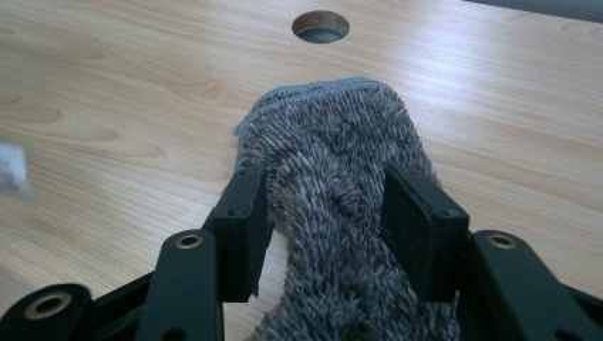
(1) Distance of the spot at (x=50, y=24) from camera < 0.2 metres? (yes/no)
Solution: No
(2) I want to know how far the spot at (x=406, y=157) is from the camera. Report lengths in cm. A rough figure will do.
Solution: Approx. 14 centimetres
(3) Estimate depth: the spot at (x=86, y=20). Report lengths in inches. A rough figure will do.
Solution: Approx. 11 inches
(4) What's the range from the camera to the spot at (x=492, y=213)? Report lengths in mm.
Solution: Approx. 167 millimetres
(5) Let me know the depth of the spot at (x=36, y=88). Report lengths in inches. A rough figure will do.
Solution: Approx. 9 inches
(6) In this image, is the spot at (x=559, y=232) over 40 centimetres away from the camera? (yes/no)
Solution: No
